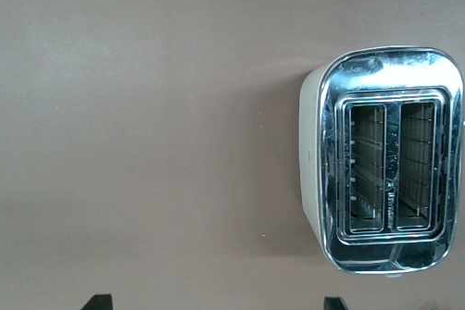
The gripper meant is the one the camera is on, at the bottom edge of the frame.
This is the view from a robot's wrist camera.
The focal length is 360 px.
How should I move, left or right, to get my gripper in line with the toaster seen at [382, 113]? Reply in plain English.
right
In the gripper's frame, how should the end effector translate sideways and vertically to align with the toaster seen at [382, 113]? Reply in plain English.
It's 15.6 centimetres right and 9.9 centimetres up.
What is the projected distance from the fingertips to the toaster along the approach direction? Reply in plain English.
That'd be 22.2 centimetres.
